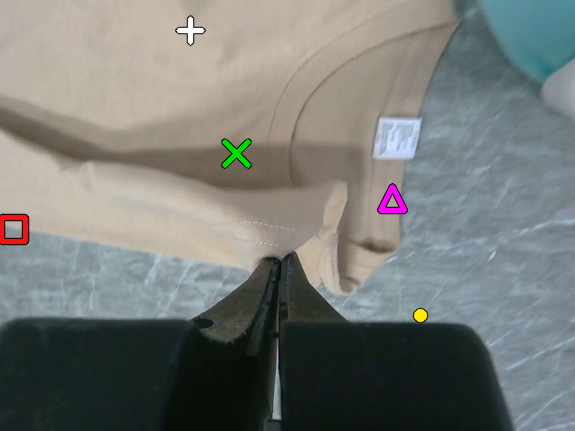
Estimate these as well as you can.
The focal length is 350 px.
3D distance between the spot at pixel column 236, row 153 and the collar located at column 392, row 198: 131 mm
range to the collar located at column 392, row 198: 290 mm
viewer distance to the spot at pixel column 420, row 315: 347 mm
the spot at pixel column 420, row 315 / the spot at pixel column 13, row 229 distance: 398 mm
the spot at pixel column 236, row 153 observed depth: 278 mm
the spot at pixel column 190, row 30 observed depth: 239 mm
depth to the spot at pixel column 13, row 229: 327 mm
